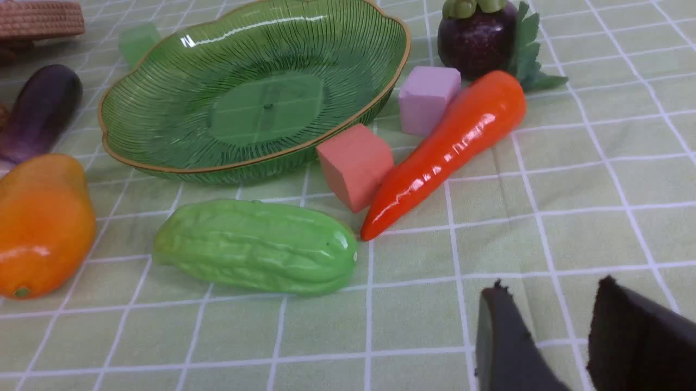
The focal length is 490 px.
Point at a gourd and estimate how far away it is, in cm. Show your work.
Location: (255, 247)
Edge pixels: (251, 288), (261, 201)
Apparent span = sqrt((261 - 251)^2 + (288 - 201)^2) = 88 px
Real span ≈ 4.7 cm
Distance = focal length * real span / apparent span = 490 * 4.7 / 88 = 26.2 cm
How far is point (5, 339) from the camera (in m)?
0.294
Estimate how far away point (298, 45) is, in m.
0.467
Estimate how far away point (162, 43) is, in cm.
45.2
